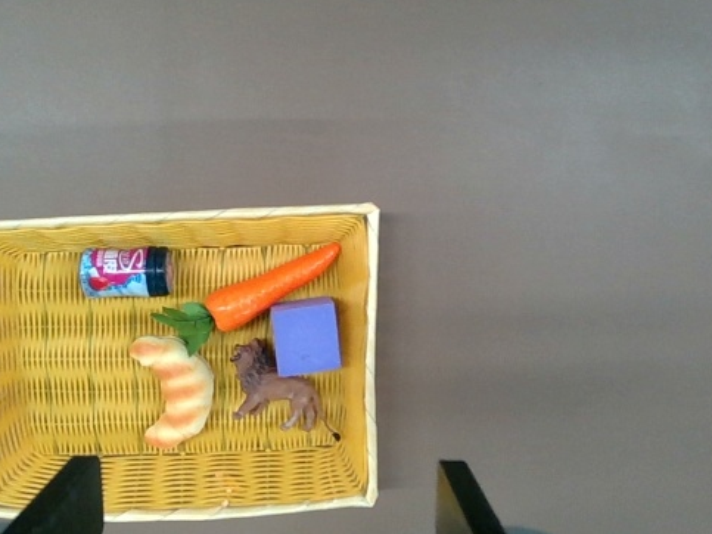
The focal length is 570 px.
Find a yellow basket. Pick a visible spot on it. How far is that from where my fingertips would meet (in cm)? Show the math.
Where the fingertips would meet: pixel (275, 472), depth ≈ 16.4 cm
Yellow basket: pixel (52, 387), depth ≈ 58.6 cm
Forward = object depth − fingertip depth = 58.6 − 16.4 = 42.2 cm
Right of the fingertips ≈ -25.9 cm
Down from the fingertips ≈ 6.7 cm
Straight-line distance = √(forward² + right² + down²) = √(42.2² + (-25.9)² + 6.7²) = 50.0 cm
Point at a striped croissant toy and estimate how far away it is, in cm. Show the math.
Location: (186, 379)
Edge pixels: (167, 338), (184, 438)
Span in the image = √((184 − 167)² + (438 − 338)²) = 101 px
Real span ≈ 10.1 cm
Depth = focal length × real span ÷ span in the image = 570 × 10.1 ÷ 101 = 57.0 cm
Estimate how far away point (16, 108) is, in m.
0.551
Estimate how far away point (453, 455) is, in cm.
61.3
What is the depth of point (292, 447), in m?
0.601
